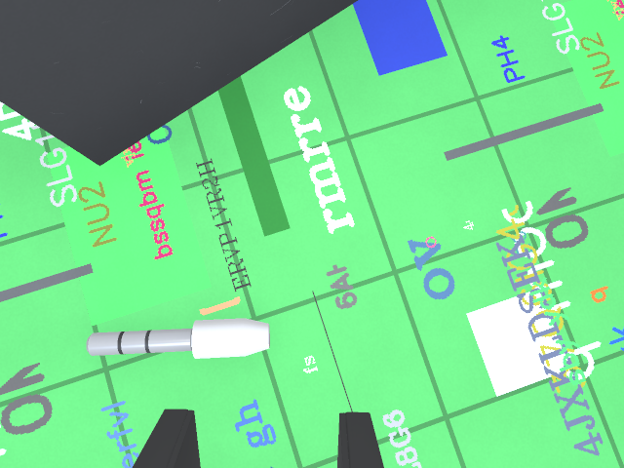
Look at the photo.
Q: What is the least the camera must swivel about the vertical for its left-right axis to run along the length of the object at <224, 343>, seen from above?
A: around 2°
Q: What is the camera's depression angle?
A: around 82°
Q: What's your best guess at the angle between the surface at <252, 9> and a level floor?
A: around 90°
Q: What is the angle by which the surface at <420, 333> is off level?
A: around 0°
